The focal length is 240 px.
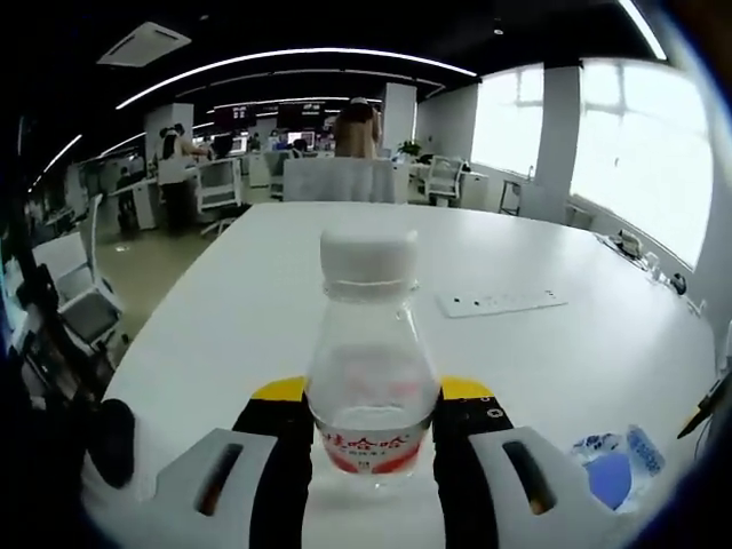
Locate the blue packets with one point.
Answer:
[612,466]

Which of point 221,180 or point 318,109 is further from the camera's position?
point 318,109

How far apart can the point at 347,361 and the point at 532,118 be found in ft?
12.160

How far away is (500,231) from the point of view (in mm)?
691

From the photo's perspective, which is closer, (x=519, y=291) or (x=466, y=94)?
(x=519, y=291)

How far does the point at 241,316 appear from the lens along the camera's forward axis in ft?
0.933

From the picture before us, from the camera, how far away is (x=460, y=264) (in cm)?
46.3

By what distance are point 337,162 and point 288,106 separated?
2499 mm

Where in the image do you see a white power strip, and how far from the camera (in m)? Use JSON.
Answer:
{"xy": [500, 301], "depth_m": 0.360}

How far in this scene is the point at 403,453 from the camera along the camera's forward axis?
7.9 cm

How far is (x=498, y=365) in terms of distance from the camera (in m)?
0.244

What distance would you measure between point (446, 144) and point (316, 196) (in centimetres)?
463.9

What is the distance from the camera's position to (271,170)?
249.6cm

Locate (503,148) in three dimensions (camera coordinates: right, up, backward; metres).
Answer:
(1.985, 1.885, -2.939)

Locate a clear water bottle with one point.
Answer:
(370, 365)

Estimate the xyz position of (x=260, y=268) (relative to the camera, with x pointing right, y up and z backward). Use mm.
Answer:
(-198, 7, -392)

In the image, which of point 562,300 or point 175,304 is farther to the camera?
point 562,300

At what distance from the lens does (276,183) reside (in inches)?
102.07

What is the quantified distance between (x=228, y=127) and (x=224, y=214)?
1276 mm

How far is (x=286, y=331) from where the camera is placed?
10.76 inches

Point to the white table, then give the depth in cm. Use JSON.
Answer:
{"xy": [286, 275], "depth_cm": 38.0}
